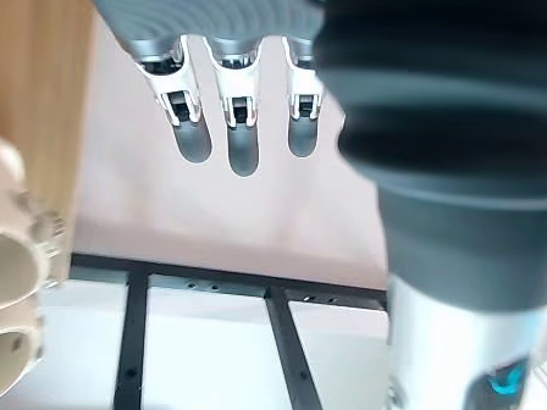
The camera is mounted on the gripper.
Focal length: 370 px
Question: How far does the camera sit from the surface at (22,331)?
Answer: Approx. 24.0 centimetres

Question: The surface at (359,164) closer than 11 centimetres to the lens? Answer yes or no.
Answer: Yes

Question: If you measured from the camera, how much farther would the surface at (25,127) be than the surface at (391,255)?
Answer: Approx. 19.9 centimetres

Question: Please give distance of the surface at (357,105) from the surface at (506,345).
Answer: Approx. 4.8 centimetres

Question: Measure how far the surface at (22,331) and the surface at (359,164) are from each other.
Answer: Approx. 27.2 centimetres

